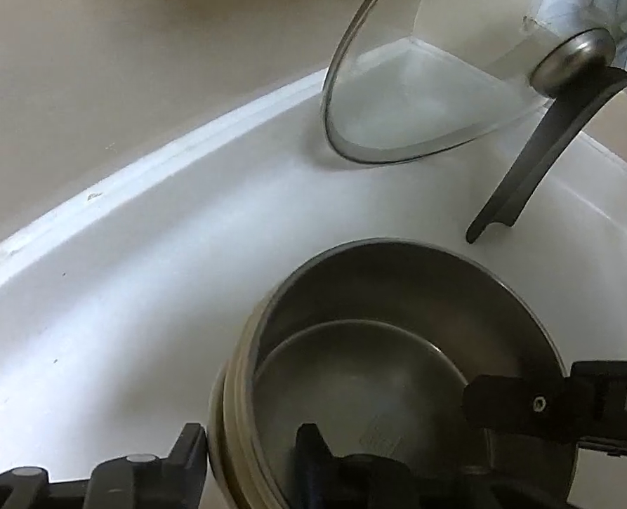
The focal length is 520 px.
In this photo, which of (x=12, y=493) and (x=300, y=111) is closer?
(x=12, y=493)

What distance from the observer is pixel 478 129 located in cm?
45.3

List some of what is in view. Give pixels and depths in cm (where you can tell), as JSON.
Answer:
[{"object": "smooth white counter", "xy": [127, 300], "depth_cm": 25.4}, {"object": "smaller steel bowl", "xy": [359, 384], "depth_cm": 19.2}, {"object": "glass lid", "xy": [520, 19]}]

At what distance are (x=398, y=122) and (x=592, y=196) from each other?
212 mm

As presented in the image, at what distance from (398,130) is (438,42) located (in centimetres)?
12.7

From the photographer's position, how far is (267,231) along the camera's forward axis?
12.60 inches

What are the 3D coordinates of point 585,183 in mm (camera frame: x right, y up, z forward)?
(269, 75, 466)

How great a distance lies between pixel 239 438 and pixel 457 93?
441 mm

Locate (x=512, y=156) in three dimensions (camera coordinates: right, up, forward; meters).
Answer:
(0.196, 0.099, 0.485)

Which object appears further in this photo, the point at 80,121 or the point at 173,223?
the point at 173,223

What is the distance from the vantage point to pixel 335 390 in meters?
0.19

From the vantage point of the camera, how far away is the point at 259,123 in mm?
304

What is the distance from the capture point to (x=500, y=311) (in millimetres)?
182

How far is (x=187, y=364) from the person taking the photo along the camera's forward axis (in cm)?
23.8

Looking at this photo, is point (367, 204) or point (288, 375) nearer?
point (288, 375)

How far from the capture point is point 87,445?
0.20 m

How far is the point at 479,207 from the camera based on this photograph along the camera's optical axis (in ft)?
1.34

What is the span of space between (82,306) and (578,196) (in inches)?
17.82
